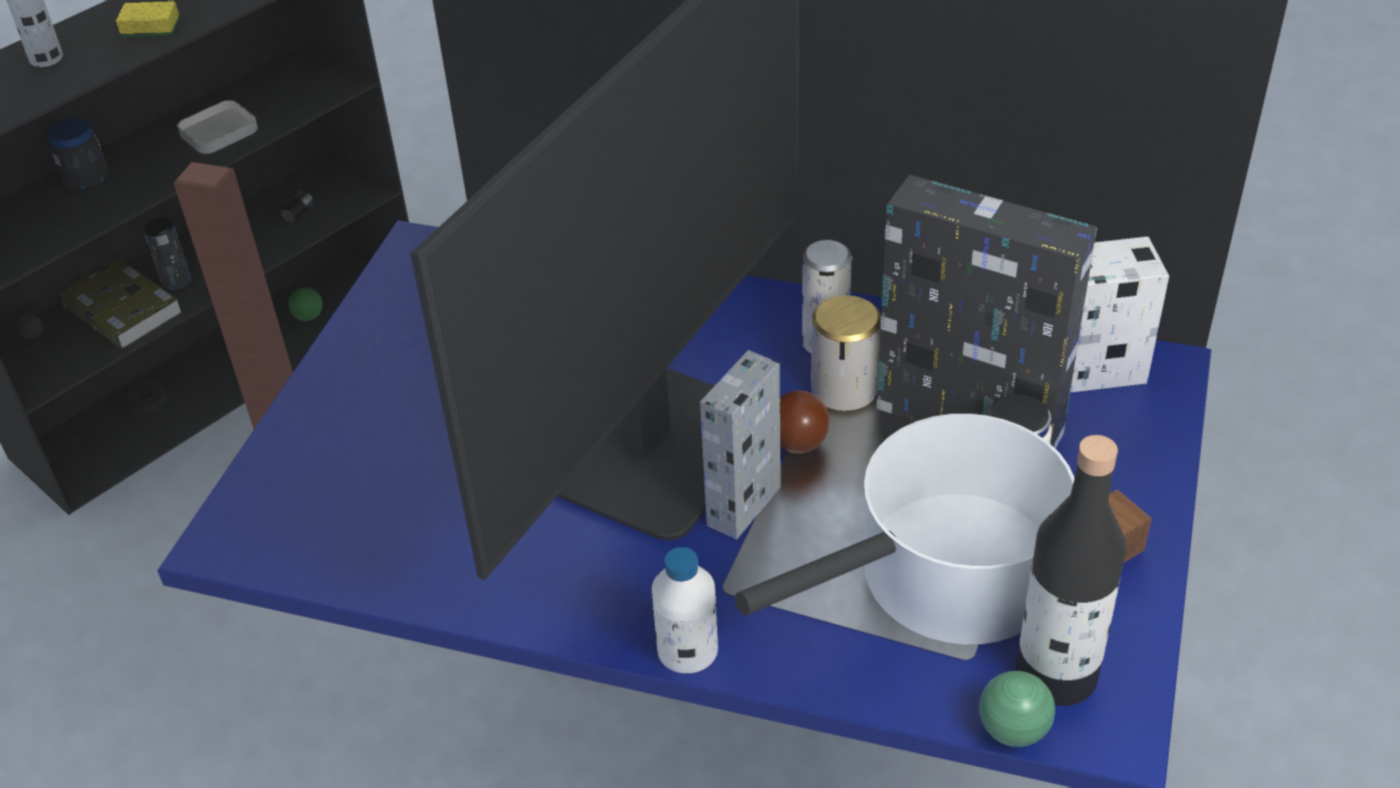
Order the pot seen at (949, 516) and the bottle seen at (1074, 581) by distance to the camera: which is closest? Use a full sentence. Comparing how far the pot seen at (949, 516) and the bottle seen at (1074, 581) are from the camera, the nearer is the bottle.
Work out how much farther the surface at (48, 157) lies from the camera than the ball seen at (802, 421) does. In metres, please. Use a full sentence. Relative to the camera, the surface at (48, 157) is deeper than the ball seen at (802, 421) by 1.12 meters.
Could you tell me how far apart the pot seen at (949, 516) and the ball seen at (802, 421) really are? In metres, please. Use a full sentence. The segment joining the pot seen at (949, 516) and the ball seen at (802, 421) has a length of 0.18 meters.
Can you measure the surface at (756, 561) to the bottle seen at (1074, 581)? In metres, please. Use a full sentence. distance from the surface at (756, 561) to the bottle seen at (1074, 581) is roughly 0.37 meters
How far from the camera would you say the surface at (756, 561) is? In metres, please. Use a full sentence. The distance from the camera to the surface at (756, 561) is 1.64 meters.
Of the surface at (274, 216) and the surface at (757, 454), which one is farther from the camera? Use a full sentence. For the surface at (757, 454) versus the surface at (274, 216), the deeper object is the surface at (274, 216).
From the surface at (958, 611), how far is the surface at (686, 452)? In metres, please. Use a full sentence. As the crow flies, the surface at (958, 611) to the surface at (686, 452) is 0.37 meters.
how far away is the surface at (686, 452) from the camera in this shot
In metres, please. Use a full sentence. The surface at (686, 452) appears at a camera distance of 1.74 meters.
